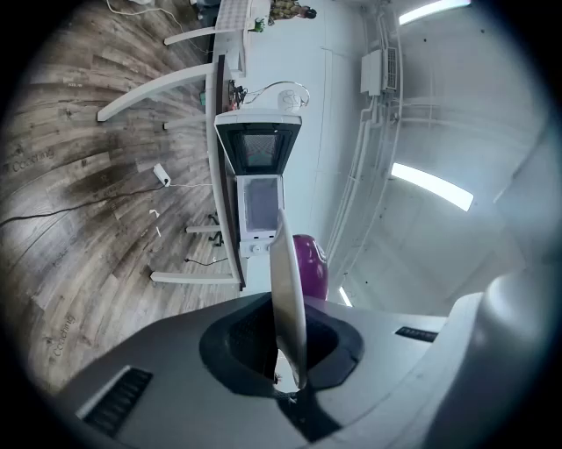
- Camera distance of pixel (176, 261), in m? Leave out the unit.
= 1.06
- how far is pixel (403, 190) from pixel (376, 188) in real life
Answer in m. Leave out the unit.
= 0.61
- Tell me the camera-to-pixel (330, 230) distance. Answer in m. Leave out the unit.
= 3.63
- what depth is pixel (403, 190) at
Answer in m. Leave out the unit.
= 2.18
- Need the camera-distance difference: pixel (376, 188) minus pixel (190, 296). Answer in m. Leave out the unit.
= 1.25
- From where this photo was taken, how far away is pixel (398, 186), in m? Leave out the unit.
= 2.29
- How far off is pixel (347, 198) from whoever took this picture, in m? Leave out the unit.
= 2.77
